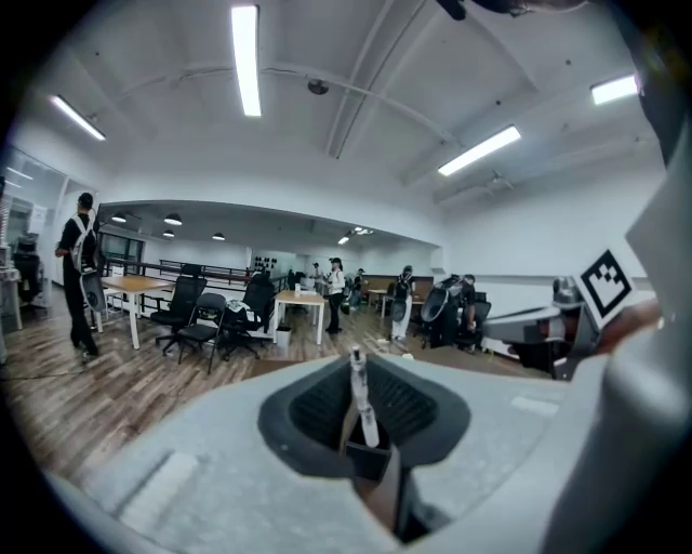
Pixel column 297, row 163 lies at roughly 244 centimeters from the camera.
Of pixel column 384, row 341 and pixel column 234, row 254, the camera is closer to pixel column 384, row 341.
Depth-wise, pixel column 261, row 260 exceeds pixel column 424, row 131 by 236 centimeters.
Taking depth into account, pixel column 424, row 131 and pixel column 406, row 298 are 289 centimeters apart.
Pixel column 406, row 298 sits 311 centimeters from the camera.
Between pixel column 384, row 341 and pixel column 240, row 258, the distance is 411 centimeters.
